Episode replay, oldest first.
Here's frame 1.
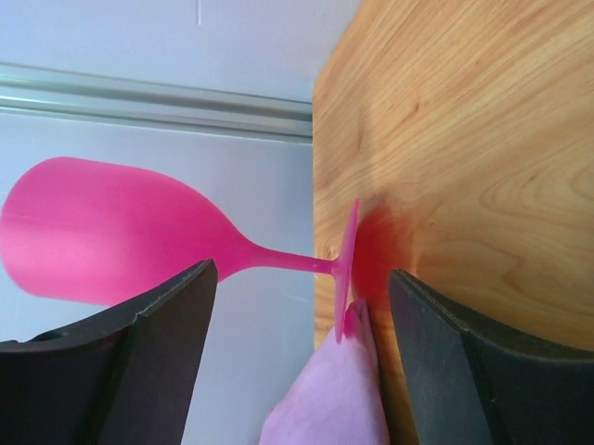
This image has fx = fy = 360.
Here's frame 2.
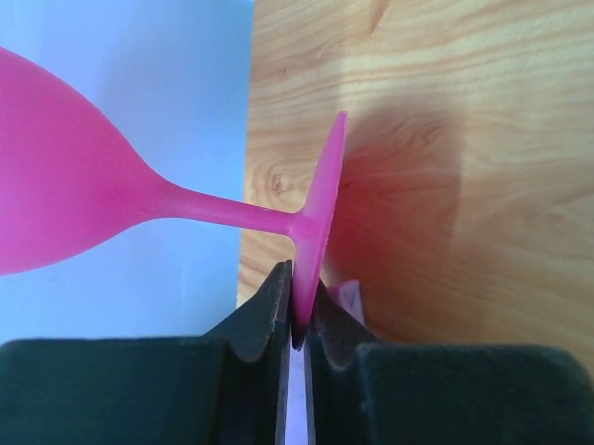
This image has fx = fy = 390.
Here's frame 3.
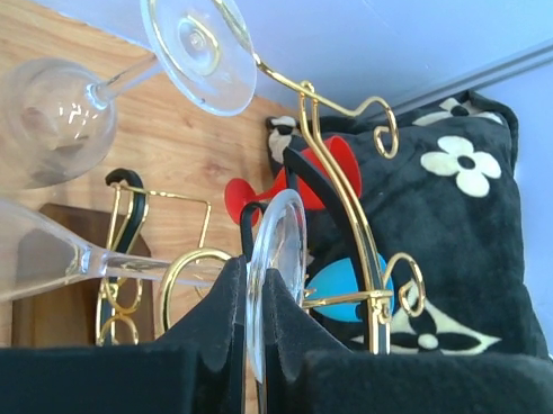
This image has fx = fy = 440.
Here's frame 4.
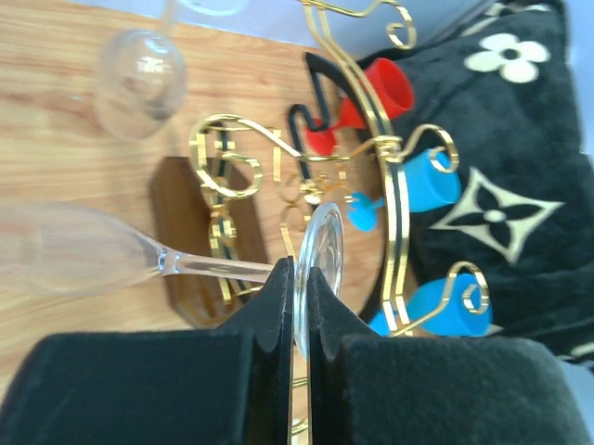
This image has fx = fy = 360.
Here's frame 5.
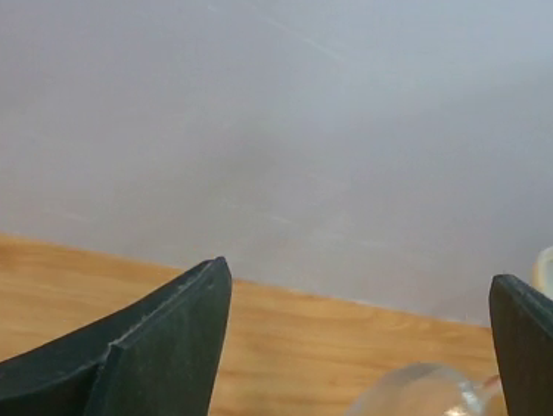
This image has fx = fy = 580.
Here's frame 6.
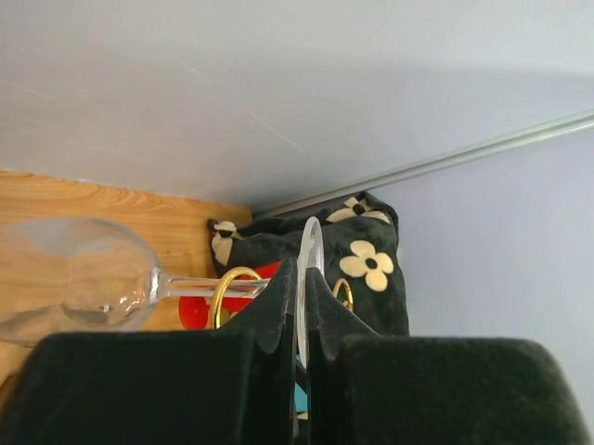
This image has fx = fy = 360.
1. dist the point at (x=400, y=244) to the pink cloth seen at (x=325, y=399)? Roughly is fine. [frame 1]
About 91mm.
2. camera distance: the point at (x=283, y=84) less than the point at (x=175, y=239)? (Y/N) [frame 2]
Y
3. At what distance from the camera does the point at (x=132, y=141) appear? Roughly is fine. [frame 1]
Maybe 334mm.
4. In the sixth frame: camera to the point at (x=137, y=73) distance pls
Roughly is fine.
The depth is 262mm.
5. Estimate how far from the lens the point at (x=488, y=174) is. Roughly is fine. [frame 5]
Looks like 497mm.
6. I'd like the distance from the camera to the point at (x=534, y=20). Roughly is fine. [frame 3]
That's 665mm.
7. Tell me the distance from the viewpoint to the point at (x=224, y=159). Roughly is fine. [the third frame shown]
I'd estimate 626mm.
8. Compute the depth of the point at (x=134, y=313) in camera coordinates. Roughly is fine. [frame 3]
About 418mm from the camera.
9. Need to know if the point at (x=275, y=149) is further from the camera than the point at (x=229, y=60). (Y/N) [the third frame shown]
Y
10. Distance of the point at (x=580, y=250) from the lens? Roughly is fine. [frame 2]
It's 83mm away.
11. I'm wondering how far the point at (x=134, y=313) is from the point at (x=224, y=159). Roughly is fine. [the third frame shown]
approx 277mm
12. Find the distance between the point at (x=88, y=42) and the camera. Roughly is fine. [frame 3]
Its depth is about 480mm.
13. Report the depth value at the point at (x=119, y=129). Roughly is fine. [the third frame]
485mm.
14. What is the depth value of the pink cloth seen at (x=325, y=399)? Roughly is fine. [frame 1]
Approximately 188mm.
